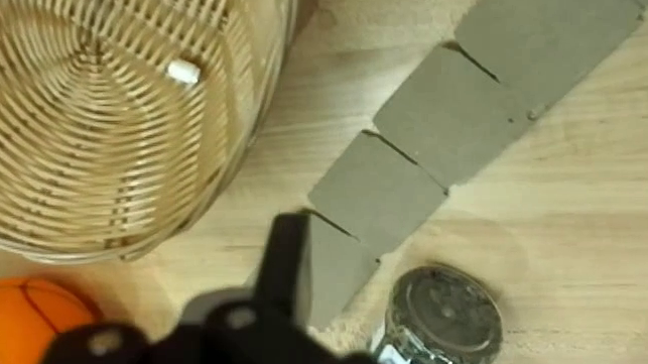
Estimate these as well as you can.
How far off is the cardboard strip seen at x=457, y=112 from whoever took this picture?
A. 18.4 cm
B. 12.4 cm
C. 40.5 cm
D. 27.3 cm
D.
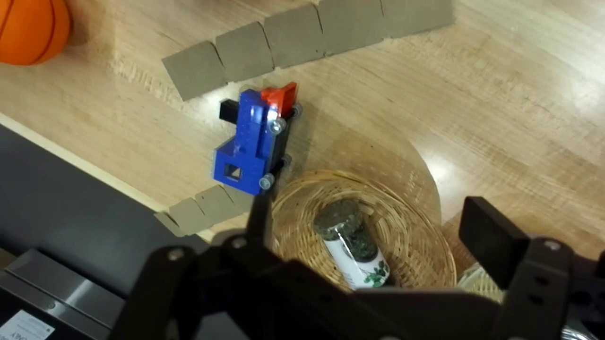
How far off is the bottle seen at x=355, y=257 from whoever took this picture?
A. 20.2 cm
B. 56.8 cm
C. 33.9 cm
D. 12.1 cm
C.
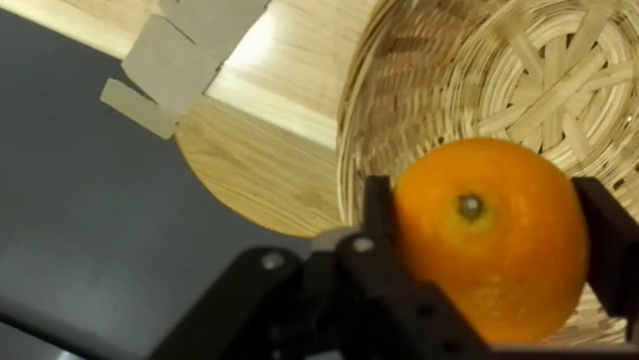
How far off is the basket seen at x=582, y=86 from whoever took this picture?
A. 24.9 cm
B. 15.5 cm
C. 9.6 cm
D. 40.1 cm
A.
